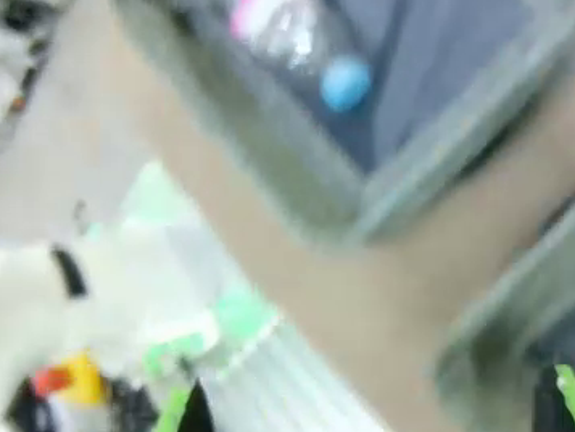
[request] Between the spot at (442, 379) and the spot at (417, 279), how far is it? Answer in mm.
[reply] approx 92mm
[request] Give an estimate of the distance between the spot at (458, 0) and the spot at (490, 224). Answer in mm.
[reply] Somewhere around 146mm.
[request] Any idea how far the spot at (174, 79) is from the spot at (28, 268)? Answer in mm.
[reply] I'd say 234mm.
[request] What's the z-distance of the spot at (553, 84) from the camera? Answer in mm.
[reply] Depth: 326mm.
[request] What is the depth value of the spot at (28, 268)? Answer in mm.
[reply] Close to 491mm.
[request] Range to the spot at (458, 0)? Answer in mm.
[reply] Estimated at 351mm.
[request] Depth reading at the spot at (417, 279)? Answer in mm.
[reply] Maybe 382mm.
